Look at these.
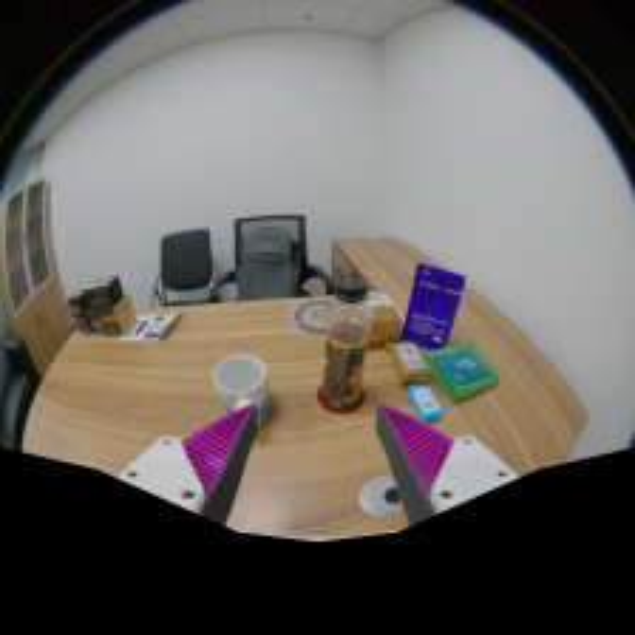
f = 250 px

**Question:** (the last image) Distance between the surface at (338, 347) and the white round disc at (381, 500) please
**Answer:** Roughly 23.8 centimeters.

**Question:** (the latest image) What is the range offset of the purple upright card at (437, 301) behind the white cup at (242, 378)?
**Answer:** The gap is 11.1 centimeters.

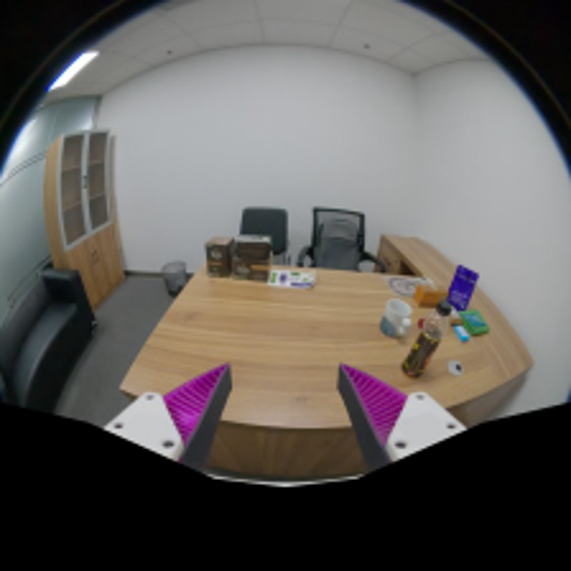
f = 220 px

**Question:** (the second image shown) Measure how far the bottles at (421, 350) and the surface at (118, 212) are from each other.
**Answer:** approx 283.7 centimeters

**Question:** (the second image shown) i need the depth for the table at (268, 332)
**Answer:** 64.7 centimeters.

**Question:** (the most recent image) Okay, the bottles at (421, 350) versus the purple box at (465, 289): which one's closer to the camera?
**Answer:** The bottles is in front.

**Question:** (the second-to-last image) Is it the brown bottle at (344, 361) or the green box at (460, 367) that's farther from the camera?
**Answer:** It's the green box.

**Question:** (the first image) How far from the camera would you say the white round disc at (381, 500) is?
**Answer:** It's 26.7 centimeters away.

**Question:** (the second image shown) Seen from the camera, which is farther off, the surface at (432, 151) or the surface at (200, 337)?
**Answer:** The surface at (432, 151), it's more distant.

